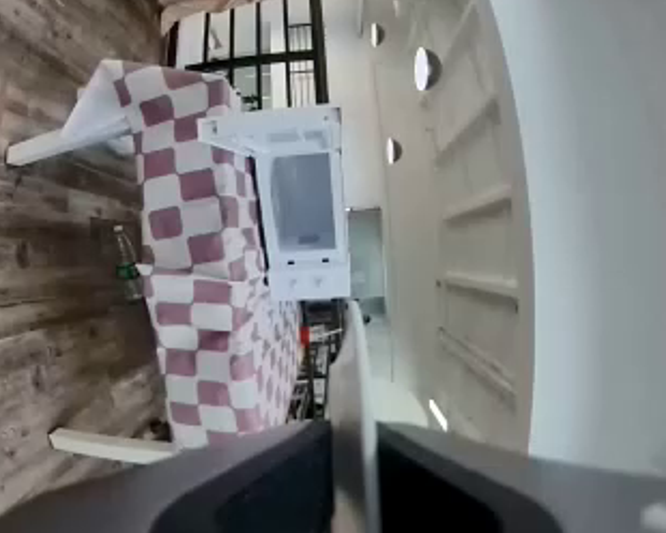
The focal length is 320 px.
Now determine: the surface at <426, 317> or the surface at <544, 63>, which is farther from the camera? Use a full sentence.
Of the two, the surface at <426, 317> and the surface at <544, 63>, the farther is the surface at <426, 317>.
Now determine: the surface at <591, 385> or the surface at <145, 198>, which is farther from the camera? Use a full sentence.
Of the two, the surface at <591, 385> and the surface at <145, 198>, the farther is the surface at <591, 385>.
Now determine: the surface at <407, 166> or the surface at <598, 200>, which is farther from the camera? Use a full sentence.
Of the two, the surface at <407, 166> and the surface at <598, 200>, the farther is the surface at <407, 166>.
Work out how far the surface at <357, 87> is from the camera's viewpoint. Use a full sentence.
The surface at <357, 87> has a depth from the camera of 582cm.
What distance is there between the surface at <591, 385> and the surface at <145, 198>? Use a full sentence.
The distance of the surface at <591, 385> from the surface at <145, 198> is about 270cm.
